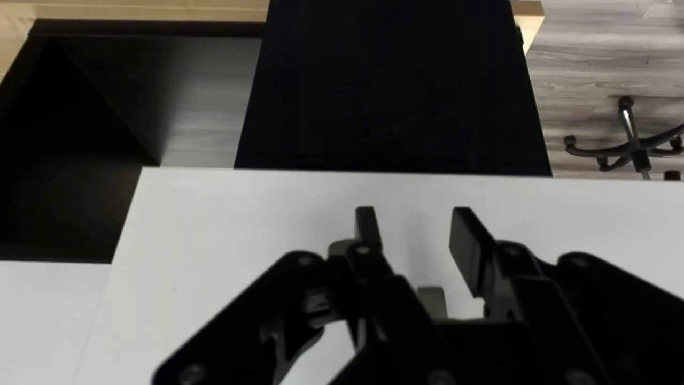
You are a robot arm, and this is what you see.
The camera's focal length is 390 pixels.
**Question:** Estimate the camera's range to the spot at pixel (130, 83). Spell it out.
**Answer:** Seventy centimetres

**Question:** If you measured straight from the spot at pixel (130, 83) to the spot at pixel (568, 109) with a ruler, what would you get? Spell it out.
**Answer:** Two hundred sixteen centimetres

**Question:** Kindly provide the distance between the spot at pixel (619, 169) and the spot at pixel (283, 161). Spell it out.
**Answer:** Two hundred sixty-four centimetres

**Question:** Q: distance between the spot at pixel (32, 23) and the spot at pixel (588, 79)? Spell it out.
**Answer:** Two hundred seventeen centimetres

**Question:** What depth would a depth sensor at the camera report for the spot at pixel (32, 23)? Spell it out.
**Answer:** Sixty-four centimetres

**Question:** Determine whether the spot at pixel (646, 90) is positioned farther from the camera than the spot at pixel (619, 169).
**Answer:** No

